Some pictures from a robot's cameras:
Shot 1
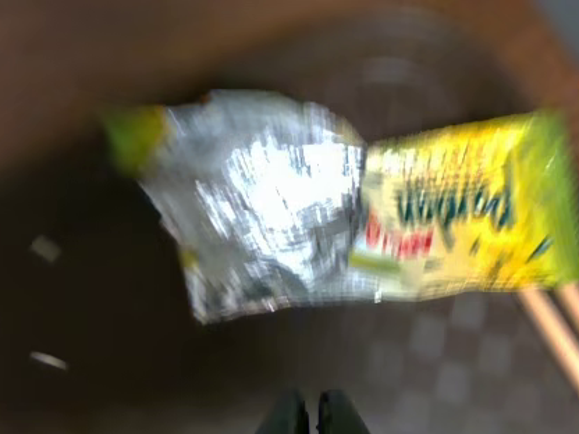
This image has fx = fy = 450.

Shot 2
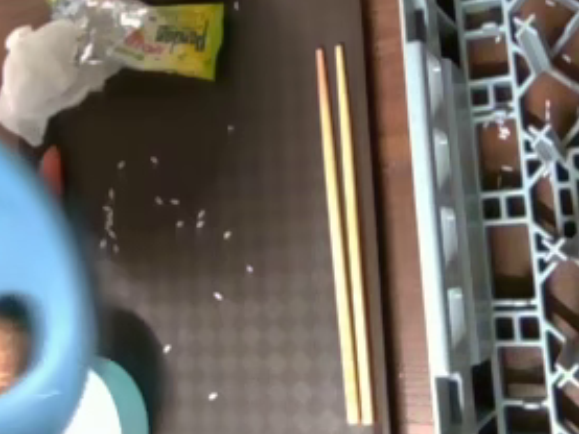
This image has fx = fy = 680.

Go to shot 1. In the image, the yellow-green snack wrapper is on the right.
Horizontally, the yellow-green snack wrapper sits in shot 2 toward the left.
